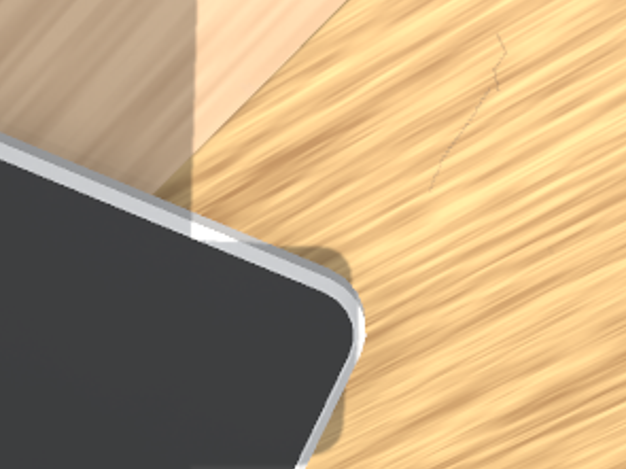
**Question:** Can you estimate how far point (181, 276) is from point (268, 444)? I need it in millimetres. Digits only.
**Answer:** 32

**Question:** Determine whether point (268, 444) is located at a distance greater than 100 mm from the camera. Answer yes or no.
**Answer:** yes

**Question:** For this image, is point (160, 397) less than 90 mm away from the camera? Answer yes or no.
**Answer:** no

**Question:** Let me know the depth of point (230, 247). I need it in millimetres. Digits only.
**Answer:** 156

